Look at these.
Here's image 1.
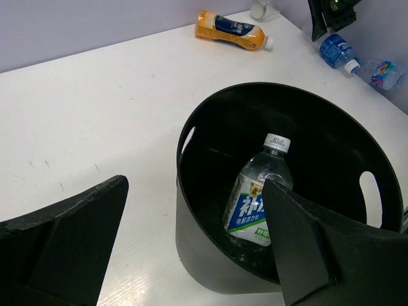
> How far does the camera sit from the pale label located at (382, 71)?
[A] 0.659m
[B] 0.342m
[A] 0.659m
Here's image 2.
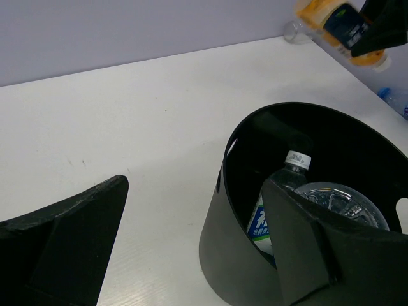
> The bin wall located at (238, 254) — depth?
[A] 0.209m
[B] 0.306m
[A] 0.209m
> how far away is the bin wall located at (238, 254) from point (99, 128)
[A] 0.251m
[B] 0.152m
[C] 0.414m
[C] 0.414m
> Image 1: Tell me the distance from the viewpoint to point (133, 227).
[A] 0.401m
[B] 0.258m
[A] 0.401m
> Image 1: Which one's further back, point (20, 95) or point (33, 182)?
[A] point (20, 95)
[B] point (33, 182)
[A] point (20, 95)
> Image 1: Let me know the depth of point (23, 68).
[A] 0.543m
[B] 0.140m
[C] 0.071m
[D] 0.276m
[A] 0.543m
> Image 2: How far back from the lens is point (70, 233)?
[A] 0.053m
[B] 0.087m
[B] 0.087m
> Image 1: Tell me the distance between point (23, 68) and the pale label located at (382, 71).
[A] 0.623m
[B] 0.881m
[B] 0.881m
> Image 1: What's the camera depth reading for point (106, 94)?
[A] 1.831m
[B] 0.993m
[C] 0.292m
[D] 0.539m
[D] 0.539m
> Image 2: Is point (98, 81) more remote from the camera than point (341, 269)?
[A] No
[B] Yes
[B] Yes
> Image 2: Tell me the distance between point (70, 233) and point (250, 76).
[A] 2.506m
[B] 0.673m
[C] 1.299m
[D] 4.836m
[B] 0.673m
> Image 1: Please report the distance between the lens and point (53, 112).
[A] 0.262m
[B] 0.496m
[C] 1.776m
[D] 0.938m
[B] 0.496m
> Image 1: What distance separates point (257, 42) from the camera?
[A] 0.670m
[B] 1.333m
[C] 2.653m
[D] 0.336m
[A] 0.670m
